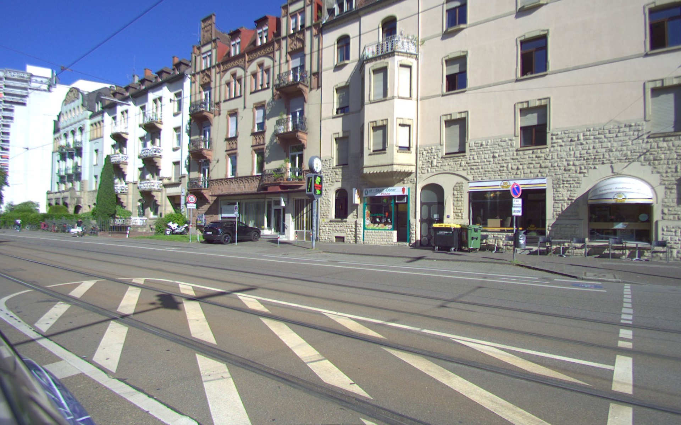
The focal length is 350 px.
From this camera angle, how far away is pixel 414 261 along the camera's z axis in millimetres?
15480

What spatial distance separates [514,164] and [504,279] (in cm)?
939

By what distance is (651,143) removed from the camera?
1473 centimetres

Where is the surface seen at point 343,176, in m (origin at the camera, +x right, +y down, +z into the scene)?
(0.56, -2.29, 23.72)

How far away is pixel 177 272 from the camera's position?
10136mm

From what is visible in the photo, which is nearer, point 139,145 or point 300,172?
point 300,172

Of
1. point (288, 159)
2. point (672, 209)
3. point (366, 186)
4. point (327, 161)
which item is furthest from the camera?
point (288, 159)

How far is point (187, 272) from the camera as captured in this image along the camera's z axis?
33.8 feet

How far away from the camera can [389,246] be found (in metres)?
21.2

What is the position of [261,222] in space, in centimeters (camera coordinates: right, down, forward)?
(-591, 89, 2840)

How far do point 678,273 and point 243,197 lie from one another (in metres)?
26.3

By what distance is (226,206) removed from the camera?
3096 cm

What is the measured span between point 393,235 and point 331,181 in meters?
5.90

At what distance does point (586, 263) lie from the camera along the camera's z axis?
13.4 metres

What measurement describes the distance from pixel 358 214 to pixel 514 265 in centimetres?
1087

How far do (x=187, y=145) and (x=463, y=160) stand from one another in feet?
88.3

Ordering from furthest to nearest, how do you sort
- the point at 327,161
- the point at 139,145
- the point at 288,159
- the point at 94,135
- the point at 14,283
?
1. the point at 94,135
2. the point at 139,145
3. the point at 288,159
4. the point at 327,161
5. the point at 14,283

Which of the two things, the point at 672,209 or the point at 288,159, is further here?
the point at 288,159

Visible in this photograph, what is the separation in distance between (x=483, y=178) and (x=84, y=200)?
52.2 metres

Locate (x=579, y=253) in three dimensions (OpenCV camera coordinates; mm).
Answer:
(11035, 1832, 15966)

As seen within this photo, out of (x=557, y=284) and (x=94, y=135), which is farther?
(x=94, y=135)

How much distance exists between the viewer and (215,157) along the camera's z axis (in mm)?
32222

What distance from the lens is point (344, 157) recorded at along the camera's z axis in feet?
79.0
